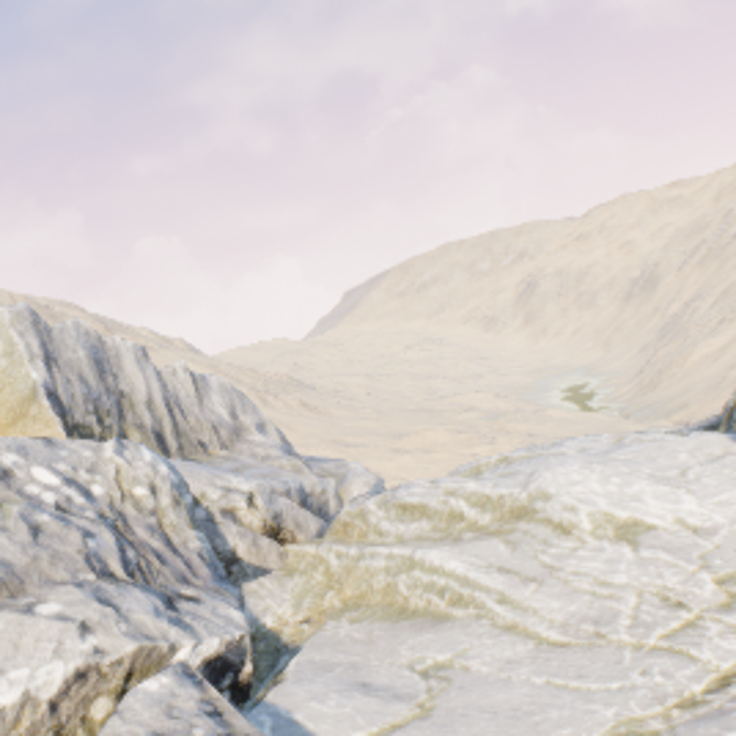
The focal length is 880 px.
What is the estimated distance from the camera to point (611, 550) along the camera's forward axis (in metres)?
11.8

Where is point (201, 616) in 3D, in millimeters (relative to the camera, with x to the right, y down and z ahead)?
(-2126, 3129, 10732)

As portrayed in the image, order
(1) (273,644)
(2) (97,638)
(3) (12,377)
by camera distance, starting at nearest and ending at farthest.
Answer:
1. (2) (97,638)
2. (1) (273,644)
3. (3) (12,377)

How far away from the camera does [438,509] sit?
49.5 feet

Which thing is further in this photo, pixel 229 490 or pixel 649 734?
pixel 229 490

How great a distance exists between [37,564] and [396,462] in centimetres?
4280

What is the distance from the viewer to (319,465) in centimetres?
2564

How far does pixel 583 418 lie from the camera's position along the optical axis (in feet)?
227

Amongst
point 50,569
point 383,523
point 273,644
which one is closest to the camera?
point 50,569

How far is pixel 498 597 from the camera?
11705 mm

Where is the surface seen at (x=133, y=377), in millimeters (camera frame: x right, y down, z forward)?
(-6402, 304, 22856)

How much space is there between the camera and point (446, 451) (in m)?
53.2

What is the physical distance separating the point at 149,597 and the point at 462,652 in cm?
376

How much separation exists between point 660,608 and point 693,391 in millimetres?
70313

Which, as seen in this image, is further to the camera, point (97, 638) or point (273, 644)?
point (273, 644)

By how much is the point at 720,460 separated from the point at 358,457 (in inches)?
1597

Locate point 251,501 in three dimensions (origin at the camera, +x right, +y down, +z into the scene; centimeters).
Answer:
(-243, 270, 1739)

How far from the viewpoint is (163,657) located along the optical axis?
8.83 metres

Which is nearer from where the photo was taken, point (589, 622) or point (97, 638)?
point (97, 638)

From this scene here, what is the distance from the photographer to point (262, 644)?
44.7ft

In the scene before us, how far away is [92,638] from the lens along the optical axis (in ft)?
25.9

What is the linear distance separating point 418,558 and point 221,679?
3998mm

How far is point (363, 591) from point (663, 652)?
19.4ft
